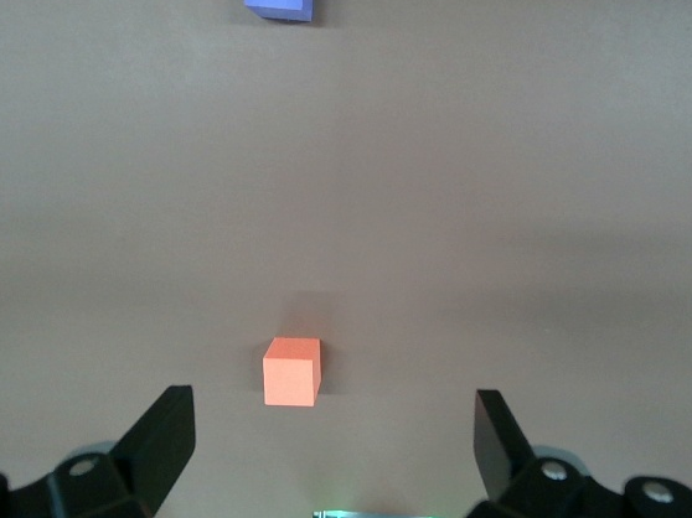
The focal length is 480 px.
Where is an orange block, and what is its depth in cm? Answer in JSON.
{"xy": [290, 363], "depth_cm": 57.6}
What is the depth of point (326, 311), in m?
0.619
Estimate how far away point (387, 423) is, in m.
0.652
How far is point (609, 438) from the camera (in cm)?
64.4
